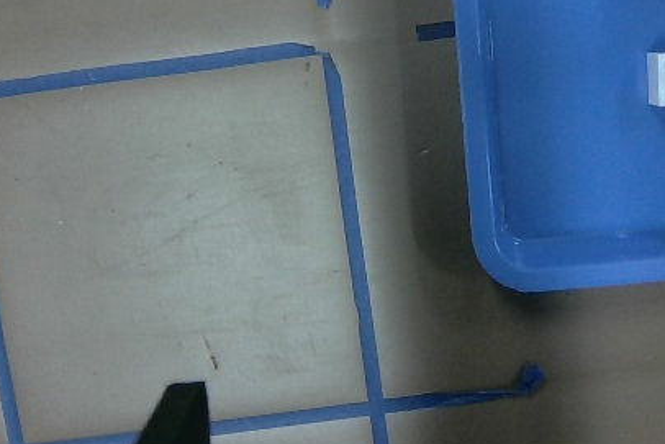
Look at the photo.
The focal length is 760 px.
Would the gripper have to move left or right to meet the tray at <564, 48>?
Right.
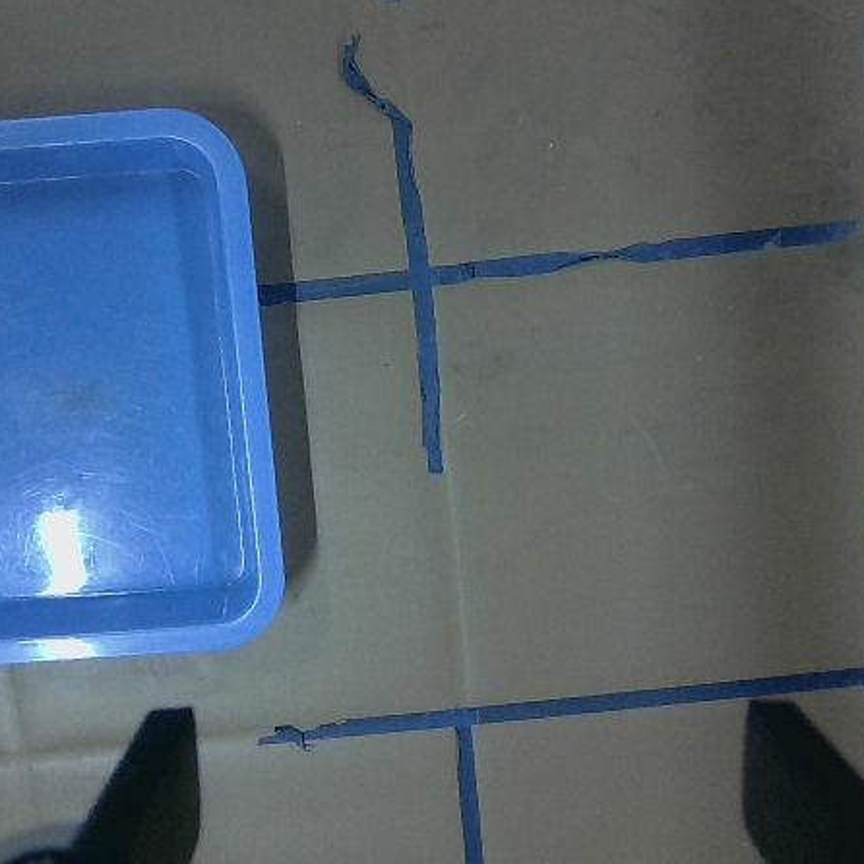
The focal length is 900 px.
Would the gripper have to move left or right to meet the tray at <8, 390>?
Left.
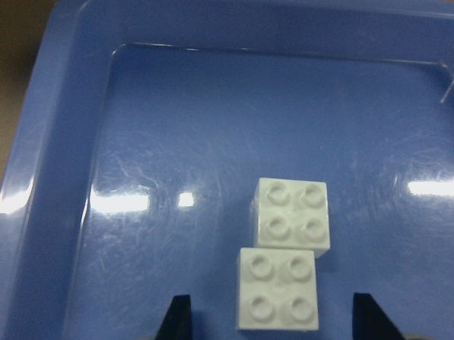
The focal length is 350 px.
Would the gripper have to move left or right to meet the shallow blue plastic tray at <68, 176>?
Left.
